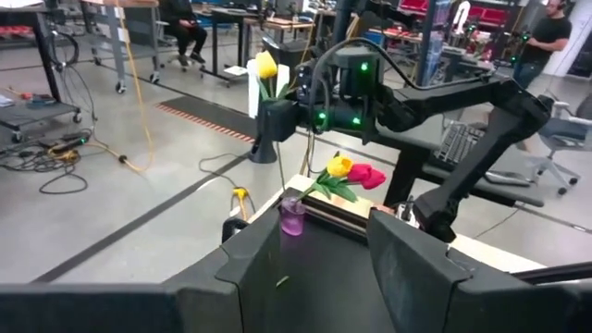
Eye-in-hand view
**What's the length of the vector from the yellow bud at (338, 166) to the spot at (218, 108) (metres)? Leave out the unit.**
3.31

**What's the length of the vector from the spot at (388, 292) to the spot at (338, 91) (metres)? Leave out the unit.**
0.43

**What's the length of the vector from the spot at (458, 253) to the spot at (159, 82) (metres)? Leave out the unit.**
4.58

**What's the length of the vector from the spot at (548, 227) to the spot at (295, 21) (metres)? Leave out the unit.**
4.43

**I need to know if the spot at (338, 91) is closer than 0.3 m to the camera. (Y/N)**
N.

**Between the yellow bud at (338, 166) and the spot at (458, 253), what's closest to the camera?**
spot at (458, 253)

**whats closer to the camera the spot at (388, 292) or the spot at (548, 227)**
spot at (388, 292)

